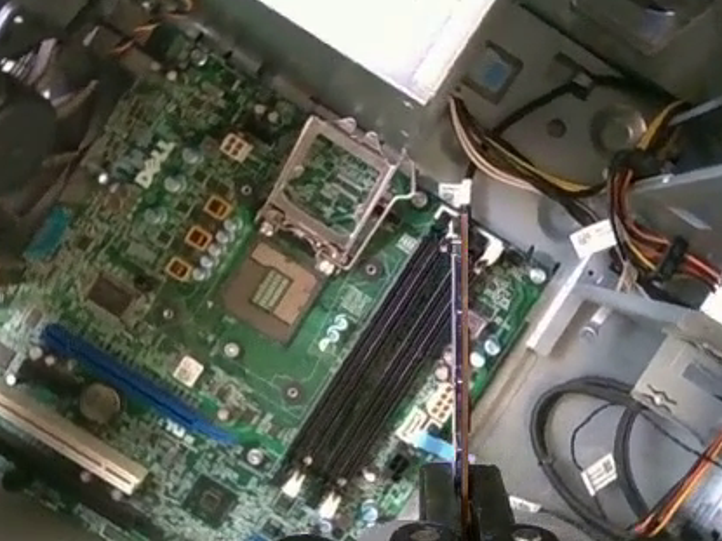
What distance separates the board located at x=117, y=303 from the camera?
approximately 357 millimeters
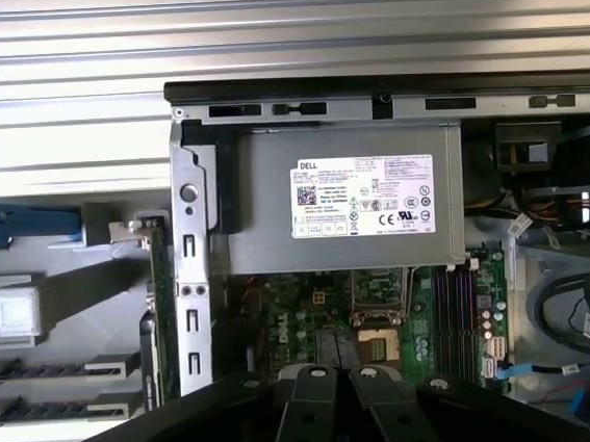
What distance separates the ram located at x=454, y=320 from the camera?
approximately 362 millimeters
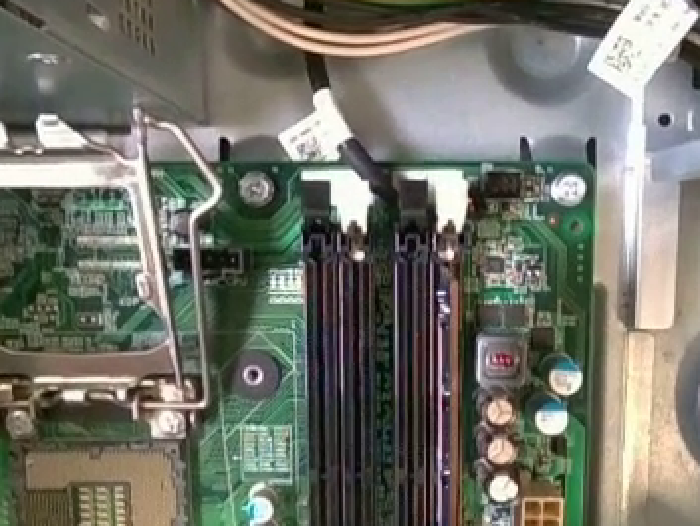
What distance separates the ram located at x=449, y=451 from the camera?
approximately 171 millimeters
